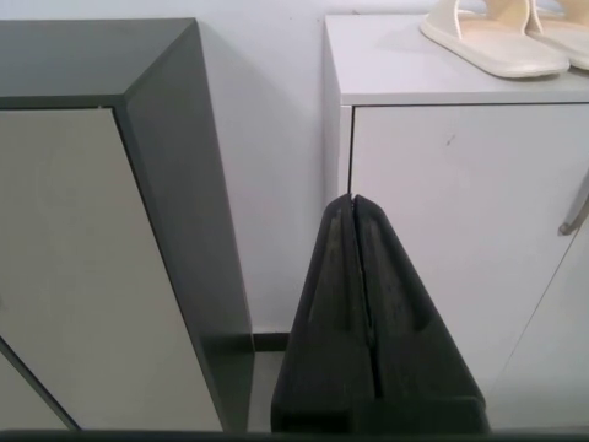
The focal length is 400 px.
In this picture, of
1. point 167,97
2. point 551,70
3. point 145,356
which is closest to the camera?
point 551,70

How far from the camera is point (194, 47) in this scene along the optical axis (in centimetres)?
52.5

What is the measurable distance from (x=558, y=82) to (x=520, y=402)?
580mm

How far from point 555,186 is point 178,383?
1.836 ft

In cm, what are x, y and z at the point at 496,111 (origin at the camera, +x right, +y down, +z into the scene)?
(16.3, -8.9, 31.5)

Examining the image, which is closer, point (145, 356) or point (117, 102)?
point (117, 102)

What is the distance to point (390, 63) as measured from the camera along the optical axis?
36.1cm

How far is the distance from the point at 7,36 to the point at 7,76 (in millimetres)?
158

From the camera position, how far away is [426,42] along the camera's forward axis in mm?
409

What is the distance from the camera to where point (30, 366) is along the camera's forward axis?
58.0cm

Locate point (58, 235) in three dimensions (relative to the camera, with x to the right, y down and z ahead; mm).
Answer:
(-237, 14, 420)

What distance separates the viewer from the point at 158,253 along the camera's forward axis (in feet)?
1.431

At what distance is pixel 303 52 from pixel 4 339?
1.801ft

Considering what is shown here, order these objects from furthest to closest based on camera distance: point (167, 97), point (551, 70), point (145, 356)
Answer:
point (145, 356) > point (167, 97) > point (551, 70)

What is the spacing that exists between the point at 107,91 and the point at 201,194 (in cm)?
23.7

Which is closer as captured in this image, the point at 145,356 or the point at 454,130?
the point at 454,130

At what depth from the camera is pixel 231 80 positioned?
1.942 ft

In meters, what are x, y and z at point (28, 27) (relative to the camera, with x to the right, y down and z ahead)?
(-0.323, -0.236, 0.513)

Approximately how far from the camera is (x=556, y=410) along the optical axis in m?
0.690

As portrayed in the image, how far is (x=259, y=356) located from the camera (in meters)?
0.999

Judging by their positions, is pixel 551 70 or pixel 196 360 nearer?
pixel 551 70

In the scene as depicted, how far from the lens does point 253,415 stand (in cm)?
89.4

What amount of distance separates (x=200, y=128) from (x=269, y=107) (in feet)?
0.390
